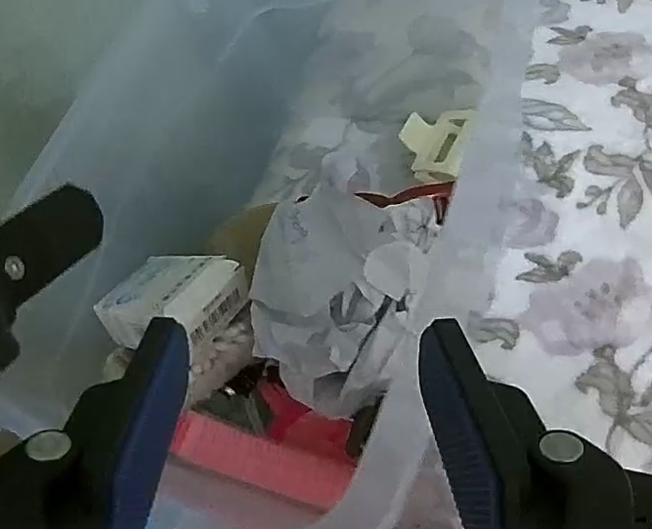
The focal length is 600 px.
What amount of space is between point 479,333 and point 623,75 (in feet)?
0.698

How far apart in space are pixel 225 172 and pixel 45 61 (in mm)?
139

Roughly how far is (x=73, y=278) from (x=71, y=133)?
73mm

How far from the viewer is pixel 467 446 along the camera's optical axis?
0.092 m

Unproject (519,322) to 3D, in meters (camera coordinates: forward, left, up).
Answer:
(0.322, -0.107, -0.034)

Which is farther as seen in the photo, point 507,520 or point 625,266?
point 625,266

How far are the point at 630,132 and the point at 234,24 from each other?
267mm

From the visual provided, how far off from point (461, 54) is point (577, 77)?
9.2 centimetres

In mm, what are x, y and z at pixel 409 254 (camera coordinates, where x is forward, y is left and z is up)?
(227, -31, 4)

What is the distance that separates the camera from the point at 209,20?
0.335 m

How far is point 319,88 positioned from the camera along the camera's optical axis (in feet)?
1.497

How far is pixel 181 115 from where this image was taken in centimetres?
33.3

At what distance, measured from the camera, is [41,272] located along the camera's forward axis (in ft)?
0.436

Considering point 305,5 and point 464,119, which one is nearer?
point 305,5

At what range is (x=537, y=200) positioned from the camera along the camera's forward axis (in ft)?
1.159

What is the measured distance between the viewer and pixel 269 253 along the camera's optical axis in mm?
240

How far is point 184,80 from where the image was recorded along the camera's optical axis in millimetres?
330

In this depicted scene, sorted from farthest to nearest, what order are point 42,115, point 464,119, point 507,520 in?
point 464,119, point 42,115, point 507,520

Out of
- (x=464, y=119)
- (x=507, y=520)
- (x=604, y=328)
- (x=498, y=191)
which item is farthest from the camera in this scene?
(x=464, y=119)

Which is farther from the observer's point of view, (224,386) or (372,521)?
(224,386)

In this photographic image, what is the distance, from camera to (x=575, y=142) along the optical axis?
1.186 feet

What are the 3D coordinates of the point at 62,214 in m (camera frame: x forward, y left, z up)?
(0.142, 0.067, 0.011)

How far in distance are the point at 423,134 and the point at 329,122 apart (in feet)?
0.287
